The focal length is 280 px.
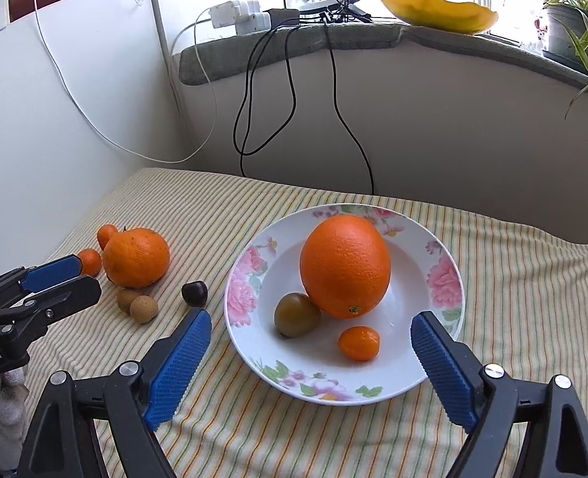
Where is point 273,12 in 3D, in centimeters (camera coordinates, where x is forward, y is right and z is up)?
(37.5, -4.3, 40.6)

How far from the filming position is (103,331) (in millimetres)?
222

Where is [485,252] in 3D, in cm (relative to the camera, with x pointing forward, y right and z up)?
(22.9, 19.0, -1.4)

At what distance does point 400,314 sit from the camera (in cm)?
19.8

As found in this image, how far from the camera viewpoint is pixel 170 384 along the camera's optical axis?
0.234 feet

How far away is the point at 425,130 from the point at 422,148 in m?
0.033

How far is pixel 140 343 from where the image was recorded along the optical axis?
21.2cm

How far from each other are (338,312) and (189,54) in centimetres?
53.0

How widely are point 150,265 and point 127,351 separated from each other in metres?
0.086

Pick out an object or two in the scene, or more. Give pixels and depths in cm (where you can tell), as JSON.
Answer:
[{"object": "small kumquat", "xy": [359, 343], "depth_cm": 17.0}, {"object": "greenish-brown fruit", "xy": [297, 314], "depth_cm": 18.7}, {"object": "floral plate", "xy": [442, 277], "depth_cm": 19.0}, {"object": "yellow dish", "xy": [438, 8]}, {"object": "grey padded windowsill", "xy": [294, 44], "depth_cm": 34.3}, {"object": "potted plant", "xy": [577, 30]}]

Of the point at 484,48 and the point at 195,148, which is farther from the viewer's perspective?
the point at 195,148

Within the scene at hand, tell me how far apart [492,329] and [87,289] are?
0.295 meters

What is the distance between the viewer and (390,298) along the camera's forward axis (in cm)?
21.0

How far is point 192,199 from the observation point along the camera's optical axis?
1.196ft

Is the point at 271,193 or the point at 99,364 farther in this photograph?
the point at 271,193

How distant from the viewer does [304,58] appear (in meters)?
0.356

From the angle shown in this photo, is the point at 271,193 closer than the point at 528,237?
No

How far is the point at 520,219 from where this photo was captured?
36.5cm
